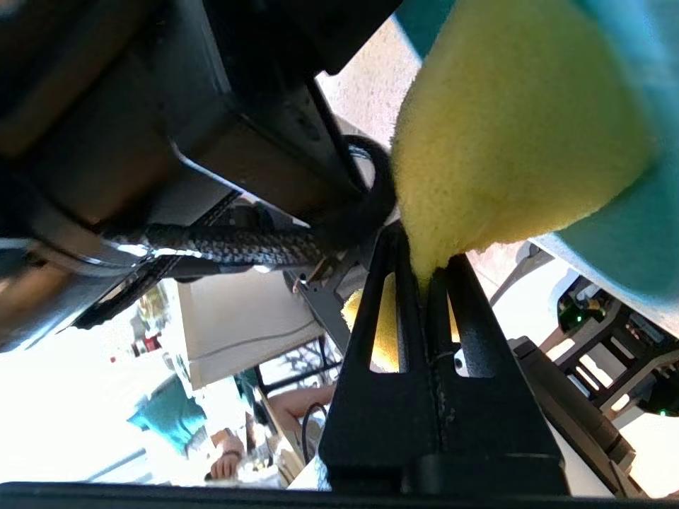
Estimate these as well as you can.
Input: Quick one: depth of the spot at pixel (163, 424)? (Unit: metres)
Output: Looks like 4.008 m.
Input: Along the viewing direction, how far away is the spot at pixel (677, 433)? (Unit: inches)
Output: That's 33.9 in.
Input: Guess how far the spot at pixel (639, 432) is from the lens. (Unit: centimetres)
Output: Close to 93.1 cm.
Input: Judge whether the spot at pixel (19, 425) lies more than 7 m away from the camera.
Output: No
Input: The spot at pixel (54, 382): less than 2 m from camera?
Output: No
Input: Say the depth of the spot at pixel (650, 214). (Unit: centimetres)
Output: It's 24.2 cm away.
